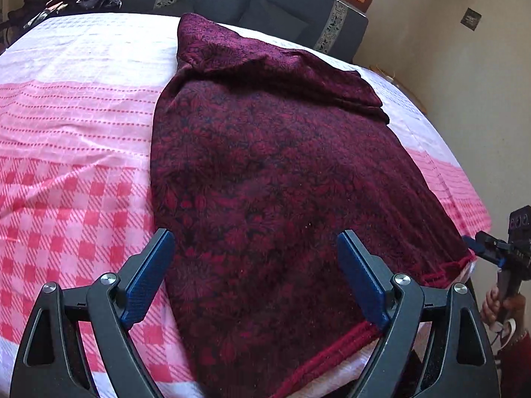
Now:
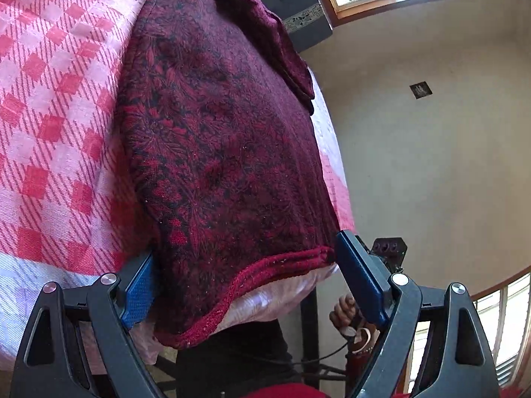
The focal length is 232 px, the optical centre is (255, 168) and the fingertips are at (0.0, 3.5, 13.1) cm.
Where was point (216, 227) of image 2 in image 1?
[279, 326]
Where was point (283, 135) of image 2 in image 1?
[353, 181]
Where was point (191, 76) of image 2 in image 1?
[225, 186]
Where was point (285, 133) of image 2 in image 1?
[356, 176]
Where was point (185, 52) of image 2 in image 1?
[206, 169]
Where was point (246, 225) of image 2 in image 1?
[328, 303]
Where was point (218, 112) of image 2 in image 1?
[266, 206]
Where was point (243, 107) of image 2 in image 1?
[294, 182]
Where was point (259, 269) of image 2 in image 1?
[351, 338]
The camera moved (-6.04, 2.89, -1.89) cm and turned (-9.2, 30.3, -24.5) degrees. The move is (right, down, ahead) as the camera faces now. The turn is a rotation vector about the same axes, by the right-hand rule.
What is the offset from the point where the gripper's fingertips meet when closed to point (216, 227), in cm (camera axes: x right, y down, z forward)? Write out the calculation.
Match in image 1: (279, 326)
Lens distortion: noticeable, but triangulation still works here
With the camera's turn undone = (279, 326) rotated by (9.2, -30.3, 24.5) degrees = (89, 266)
Shift in x = 89 - 216 = -127 px
Pixels from centre = 89 - 255 = -166 px
Depth = (focal length * move right - pixels from centre * move ahead) / shift = (232 * (-6.04) - (-166) * (-1.89)) / (-127) = (-1401.28 - 313.74) / (-127) = -1715.02 / (-127) = 13.5 cm
Right of the camera = (x - centre x) * depth / focal length = (216 - 255) * 13.5 / 232 = -2.3 cm
Down from the camera = (y - centre y) * depth / focal length = (227 - 168) * 13.5 / 232 = 3.4 cm
Offset = (right, down, depth) - fingertips = (-2.3, 3.4, 13.5) - (0.0, 3.5, 13.1) = (-2.3, -0.1, 0.4) cm
Between the fingers? maybe
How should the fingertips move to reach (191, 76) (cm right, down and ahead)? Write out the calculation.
Match in image 1: (225, 186)
Lens distortion: small
With the camera's turn undone = (225, 186) rotated by (9.2, -30.3, 24.5) degrees = (82, 100)
Shift in x = 82 - 191 = -109 px
Pixels from centre = 82 - 255 = -173 px
Depth = (focal length * move right - pixels from centre * move ahead) / shift = (232 * (-6.04) - (-173) * (-1.89)) / (-109) = (-1401.28 - 326.97) / (-109) = -1728.25 / (-109) = 15.9 cm
Right of the camera: about -4.8 cm
Down from the camera: about -6.9 cm
Offset = (right, down, depth) - fingertips = (-4.8, -6.9, 15.9) - (0.0, 3.5, 13.1) = (-4.8, -10.4, 2.8) cm
Between the fingers? no
